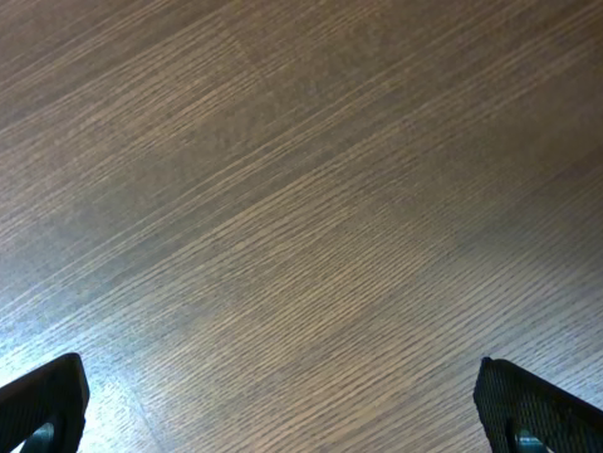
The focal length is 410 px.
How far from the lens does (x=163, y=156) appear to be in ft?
0.815

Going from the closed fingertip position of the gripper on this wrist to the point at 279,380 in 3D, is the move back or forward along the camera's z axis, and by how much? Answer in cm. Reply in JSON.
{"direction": "forward", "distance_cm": 14.2}

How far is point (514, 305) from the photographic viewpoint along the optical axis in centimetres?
23.8

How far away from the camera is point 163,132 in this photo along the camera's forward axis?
9.83 inches

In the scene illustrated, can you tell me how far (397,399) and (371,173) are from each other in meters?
0.132

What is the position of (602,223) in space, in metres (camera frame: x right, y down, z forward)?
(0.176, -0.002, 0.241)

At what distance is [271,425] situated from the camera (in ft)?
0.769

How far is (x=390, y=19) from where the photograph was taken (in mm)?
254

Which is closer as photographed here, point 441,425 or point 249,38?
point 441,425

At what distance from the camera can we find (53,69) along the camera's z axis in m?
0.254

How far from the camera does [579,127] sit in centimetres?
24.6

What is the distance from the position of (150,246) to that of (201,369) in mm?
79

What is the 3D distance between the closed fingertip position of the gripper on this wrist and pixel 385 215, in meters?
0.163

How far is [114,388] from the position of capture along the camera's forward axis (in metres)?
0.237

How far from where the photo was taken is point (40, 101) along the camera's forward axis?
9.94 inches

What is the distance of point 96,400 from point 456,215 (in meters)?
0.240

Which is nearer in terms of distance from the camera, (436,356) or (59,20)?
(436,356)

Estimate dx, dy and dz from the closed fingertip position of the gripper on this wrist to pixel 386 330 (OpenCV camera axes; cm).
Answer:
(5.2, 2.6, 14.3)

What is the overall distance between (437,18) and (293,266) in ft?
0.582

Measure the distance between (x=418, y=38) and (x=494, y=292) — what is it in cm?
16.0

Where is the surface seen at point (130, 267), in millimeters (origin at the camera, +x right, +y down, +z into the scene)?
(-104, 25, 243)

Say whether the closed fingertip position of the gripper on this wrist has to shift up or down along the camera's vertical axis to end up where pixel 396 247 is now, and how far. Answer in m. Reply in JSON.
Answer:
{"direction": "up", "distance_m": 0.022}

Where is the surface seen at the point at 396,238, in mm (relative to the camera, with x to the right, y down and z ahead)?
(56, 7, 242)

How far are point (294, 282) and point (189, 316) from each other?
6.6cm

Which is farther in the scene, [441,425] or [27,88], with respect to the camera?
[27,88]
